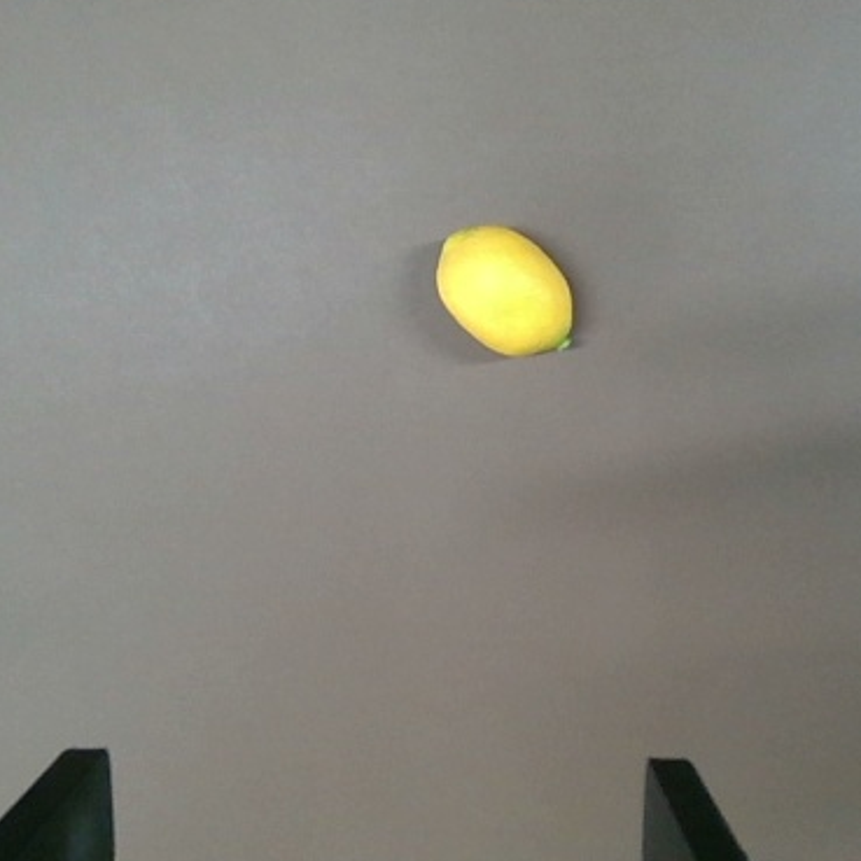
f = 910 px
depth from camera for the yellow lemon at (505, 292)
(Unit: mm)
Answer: About 502 millimetres from the camera.
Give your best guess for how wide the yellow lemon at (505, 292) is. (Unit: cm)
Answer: I'd put it at 7.7 centimetres.
